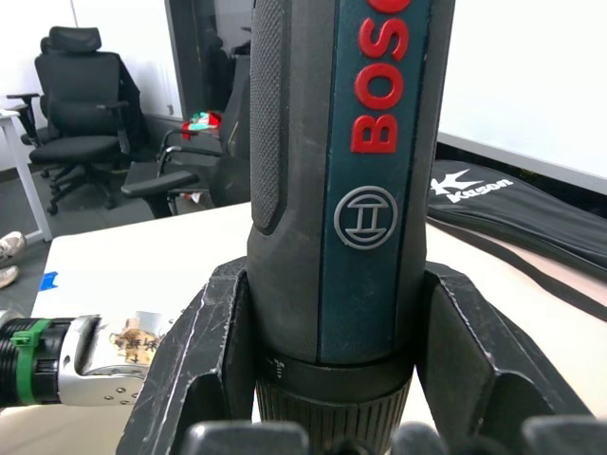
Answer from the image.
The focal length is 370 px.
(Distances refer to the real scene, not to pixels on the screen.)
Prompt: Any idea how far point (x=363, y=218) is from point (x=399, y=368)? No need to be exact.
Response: ~3 centimeters.

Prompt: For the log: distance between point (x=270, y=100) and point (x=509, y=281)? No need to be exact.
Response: ~48 centimeters.

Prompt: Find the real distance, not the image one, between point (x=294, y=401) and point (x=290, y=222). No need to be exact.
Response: ~4 centimeters.

